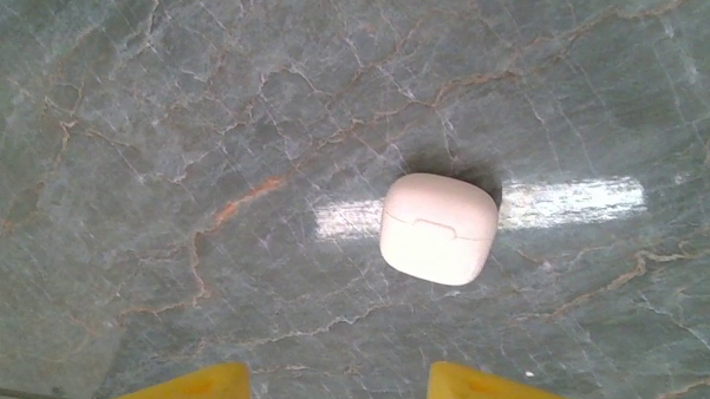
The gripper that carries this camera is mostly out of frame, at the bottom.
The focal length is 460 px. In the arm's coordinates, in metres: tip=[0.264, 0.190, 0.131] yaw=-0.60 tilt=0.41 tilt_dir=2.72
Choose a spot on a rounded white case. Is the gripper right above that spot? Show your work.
Rounded white case: at (440, 228)
Going straight down, the gripper lands at: (445, 175)
Offset right in the image ≈ 0.002 m
Offset up in the image ≈ -0.019 m
Image right, in the arm's axes = (cos(yaw), sin(yaw)) = (cos(-0.60), sin(-0.60)) = (0.825, -0.565)
Image up, in the arm's axes = (-sin(yaw), cos(yaw)) = (0.565, 0.825)
Move = offset right × image right + offset up × image up = 0.002 × (0.825, -0.565) + (-0.019) × (0.565, 0.825) = (-0.009, -0.017) m
Target = tip + move = (0.264, 0.190) + (-0.009, -0.017) = (0.255, 0.173) m
Length of the move = √((-0.009)² + (-0.017)²) = 0.019 m
Lined up (within 0.02 m)? 0.019 < 0.02, so yes
